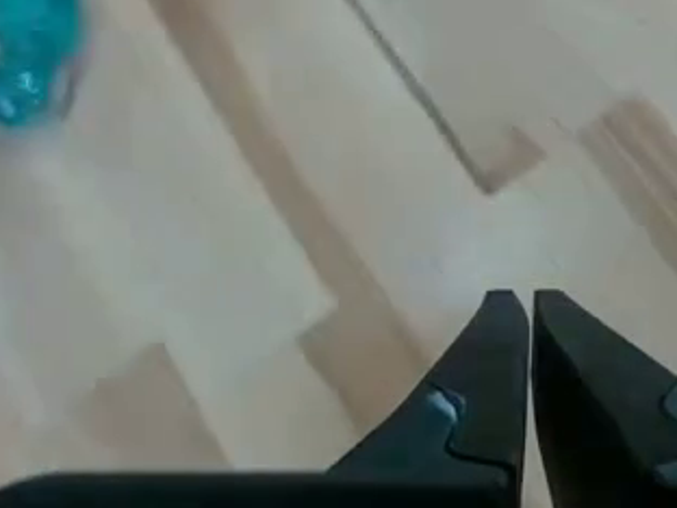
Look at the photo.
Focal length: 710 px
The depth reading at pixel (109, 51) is 0.200 m.
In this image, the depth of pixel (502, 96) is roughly 0.161 m.
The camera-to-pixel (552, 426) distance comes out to 0.088 m.
